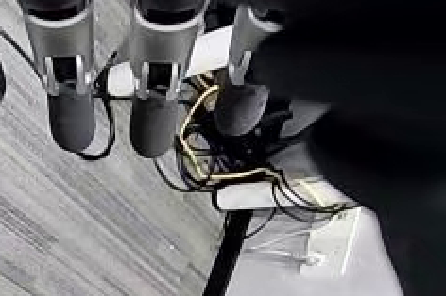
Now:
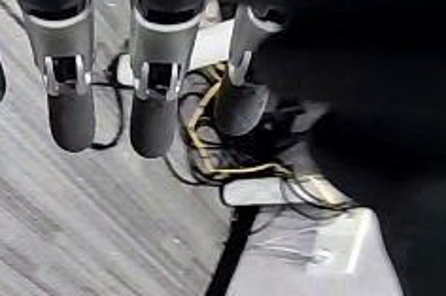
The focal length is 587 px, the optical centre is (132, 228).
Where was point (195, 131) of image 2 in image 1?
[185, 138]
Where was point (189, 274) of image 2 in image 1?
[185, 279]
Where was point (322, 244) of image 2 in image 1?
[315, 246]
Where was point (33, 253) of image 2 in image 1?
[29, 265]
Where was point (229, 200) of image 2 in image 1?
[222, 205]
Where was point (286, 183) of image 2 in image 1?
[277, 187]
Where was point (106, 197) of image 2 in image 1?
[101, 205]
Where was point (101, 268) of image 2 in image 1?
[98, 276]
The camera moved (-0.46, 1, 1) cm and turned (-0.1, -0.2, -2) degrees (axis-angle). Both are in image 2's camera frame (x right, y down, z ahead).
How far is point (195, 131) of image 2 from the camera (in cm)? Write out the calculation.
Same point in image 1: (185, 138)
Lens distortion: small
Corrected for the turn = (185, 138) rotated by (0.1, 0.2, 2) degrees = (190, 139)
Disparity in y = 139 - 131 = 8 px, too small to triangulate
Estimated depth ≈ 112.1 cm
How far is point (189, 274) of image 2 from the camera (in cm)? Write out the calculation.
Same point in image 1: (185, 279)
Lens distortion: small
Corrected for the turn = (185, 279) rotated by (0.1, 0.2, 2) degrees = (185, 280)
Disparity in y = 280 - 274 = 6 px, too small to triangulate
Estimated depth ≈ 118.4 cm
